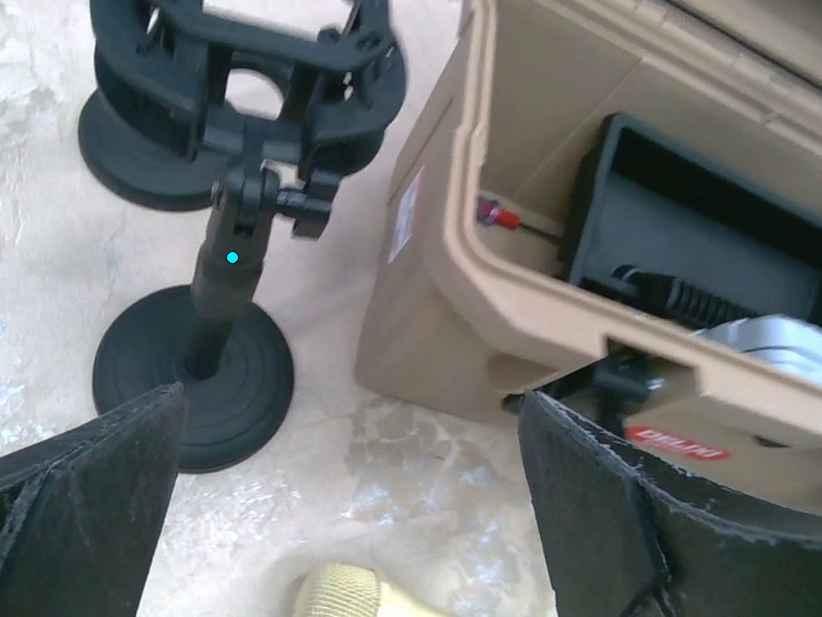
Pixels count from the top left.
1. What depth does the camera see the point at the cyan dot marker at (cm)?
Approx. 19.3 cm
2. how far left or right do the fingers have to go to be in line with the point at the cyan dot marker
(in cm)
4.4 cm to the left
